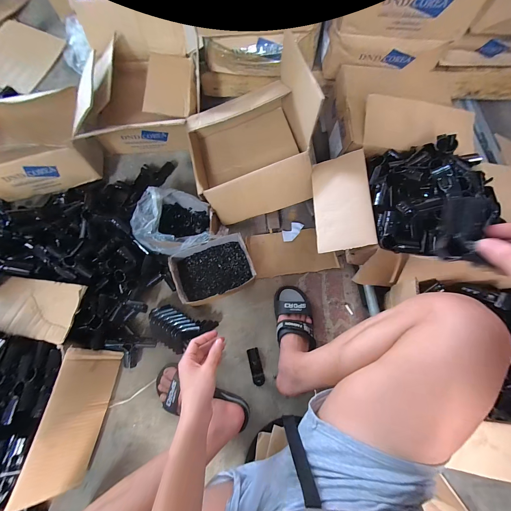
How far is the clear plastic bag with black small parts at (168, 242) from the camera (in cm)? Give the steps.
Endpoints: (129, 222), (208, 222)
True span ≈ 23.3 cm
Span in the image = 208 - 129 = 79 px
Focal length ≈ 240 px
Depth = focal length * true span / span in the image = 240 * 23.3 / 79 = 70.8 cm
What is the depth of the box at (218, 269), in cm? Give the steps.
Endpoints: (175, 285), (249, 255)
True span ≈ 22.9 cm
Span in the image = sqrt((249 - 175)^2 + (285 - 255)^2) = 80 px
Depth = focal length * true span / span in the image = 240 * 22.9 / 80 = 68.7 cm
